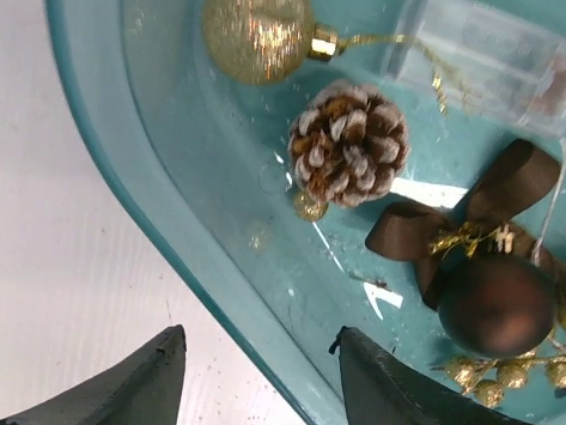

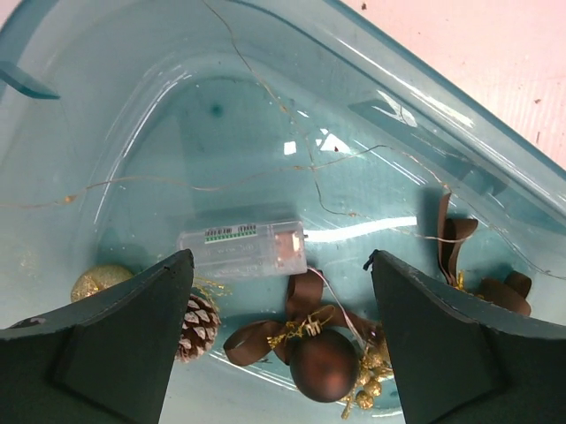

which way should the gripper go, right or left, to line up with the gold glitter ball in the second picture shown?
right
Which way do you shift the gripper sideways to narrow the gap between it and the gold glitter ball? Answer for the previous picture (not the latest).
right
